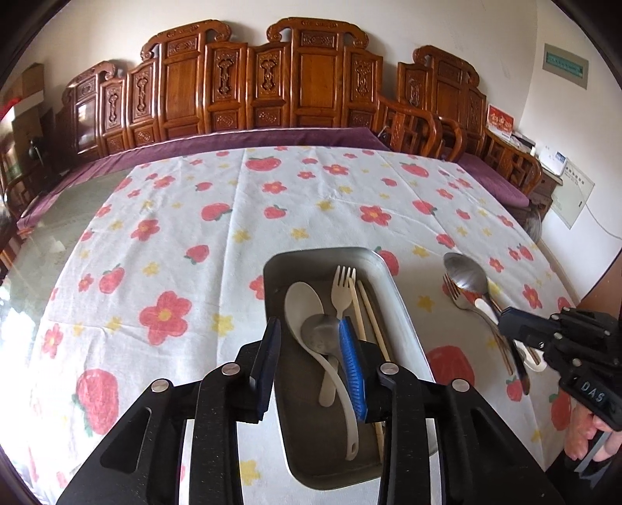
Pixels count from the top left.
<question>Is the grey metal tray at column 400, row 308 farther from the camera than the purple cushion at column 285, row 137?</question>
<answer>No.</answer>
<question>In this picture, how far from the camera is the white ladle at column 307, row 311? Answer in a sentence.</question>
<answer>The image puts the white ladle at column 307, row 311 at a depth of 9.2 in.</answer>
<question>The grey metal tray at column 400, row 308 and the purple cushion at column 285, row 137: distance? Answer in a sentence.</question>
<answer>The estimated distance from the purple cushion at column 285, row 137 to the grey metal tray at column 400, row 308 is 37.2 in.</answer>
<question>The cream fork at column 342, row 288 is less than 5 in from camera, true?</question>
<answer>No.</answer>
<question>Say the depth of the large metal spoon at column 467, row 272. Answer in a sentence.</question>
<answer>The range from the camera to the large metal spoon at column 467, row 272 is 5.8 in.</answer>
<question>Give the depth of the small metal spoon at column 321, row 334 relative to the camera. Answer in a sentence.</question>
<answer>In camera coordinates, the small metal spoon at column 321, row 334 has a depth of 8.9 in.</answer>
